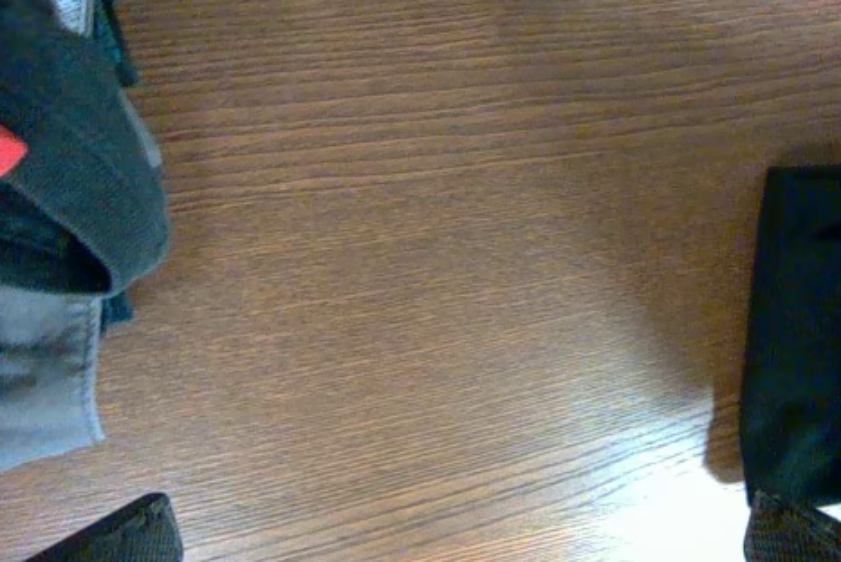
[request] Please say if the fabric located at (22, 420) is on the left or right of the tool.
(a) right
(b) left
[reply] b
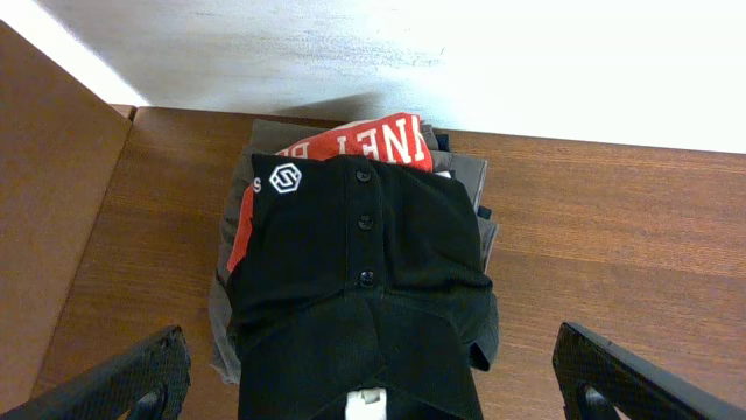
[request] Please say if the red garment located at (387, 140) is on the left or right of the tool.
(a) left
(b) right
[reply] b
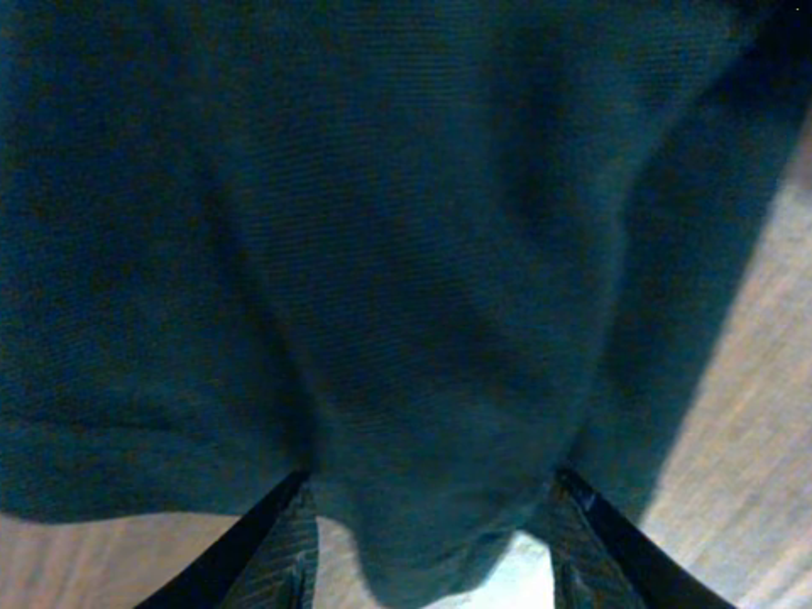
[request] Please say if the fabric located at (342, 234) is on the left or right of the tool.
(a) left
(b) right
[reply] a
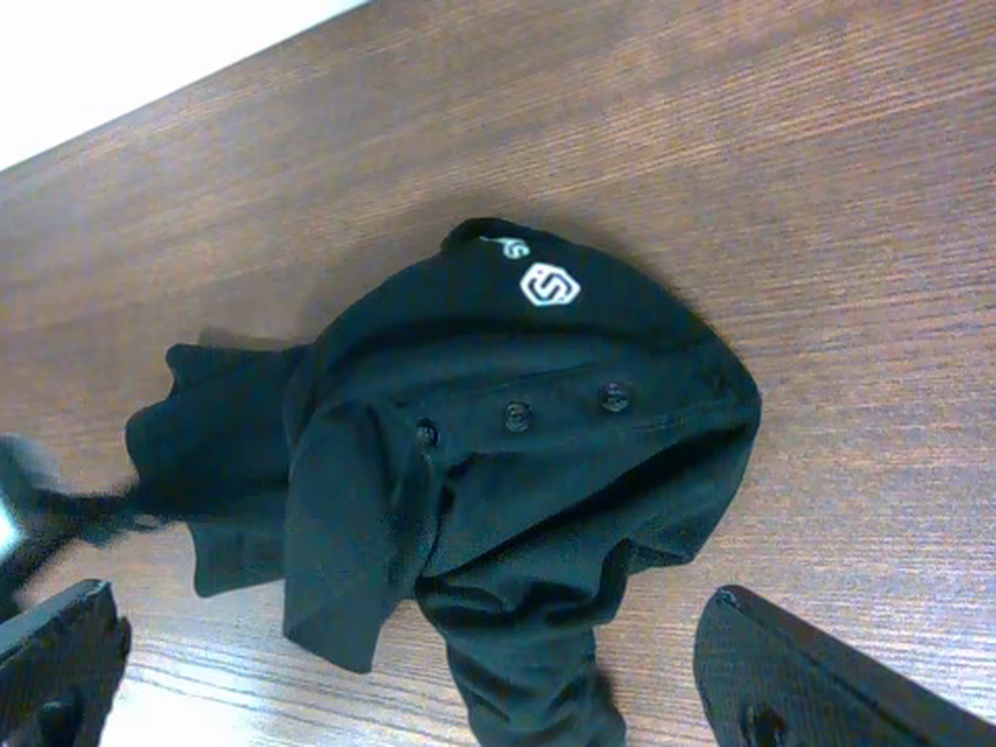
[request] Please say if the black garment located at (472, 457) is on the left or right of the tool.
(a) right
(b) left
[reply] a
